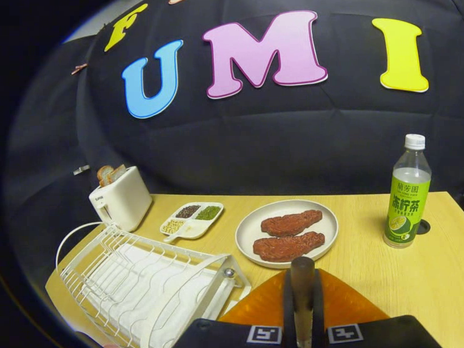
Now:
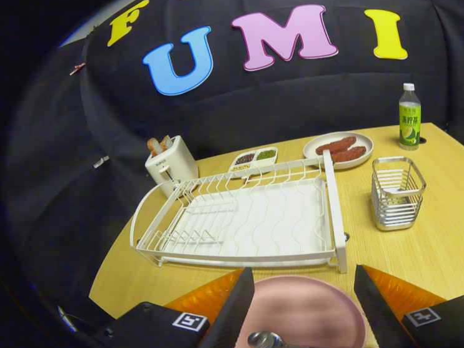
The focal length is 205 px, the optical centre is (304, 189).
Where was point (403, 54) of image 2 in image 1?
[422, 85]
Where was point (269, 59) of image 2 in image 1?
[237, 85]
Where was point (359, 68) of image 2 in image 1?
[356, 103]
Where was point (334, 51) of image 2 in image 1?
[323, 75]
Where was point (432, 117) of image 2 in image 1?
[450, 179]
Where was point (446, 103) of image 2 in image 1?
out of view
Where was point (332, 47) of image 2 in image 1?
[321, 70]
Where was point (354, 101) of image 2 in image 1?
[344, 149]
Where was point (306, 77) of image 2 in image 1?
[281, 112]
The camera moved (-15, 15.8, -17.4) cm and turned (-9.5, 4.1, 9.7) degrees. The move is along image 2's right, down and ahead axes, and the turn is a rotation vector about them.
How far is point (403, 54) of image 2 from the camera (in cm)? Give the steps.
Same point in image 1: (422, 85)
Lens distortion: too large to triangulate
Estimated depth ≈ 56.6 cm
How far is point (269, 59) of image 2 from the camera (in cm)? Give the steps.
Same point in image 1: (237, 85)
Lens distortion: too large to triangulate
Estimated depth ≈ 57.2 cm
